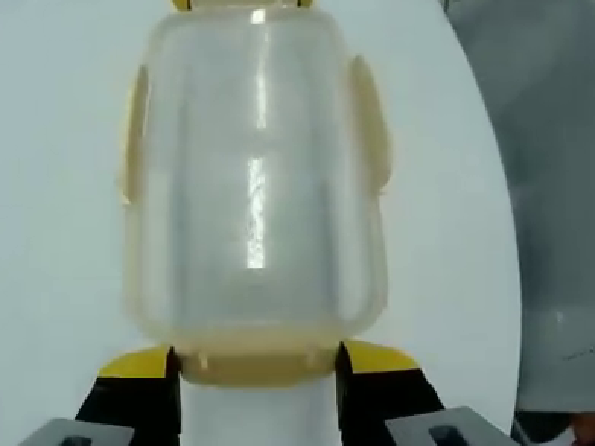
Q: How far would I have to move to get from point (0, 159) to point (399, 11) in a straight line, in cm? Answer in JSON.
A: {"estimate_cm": 46.0}
Q: Quick one: depth of point (0, 159), in cm? Answer in JSON.
A: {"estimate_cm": 21.1}
Q: Give me the depth of point (209, 404). I need it in cm. Answer in JSON.
A: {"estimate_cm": 19.3}
Q: what depth is point (130, 297) at
I need it in cm. Answer in JSON.
A: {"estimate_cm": 19.4}
Q: Distance of point (15, 149) from the lens, in cm? Answer in JSON.
A: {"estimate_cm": 21.5}
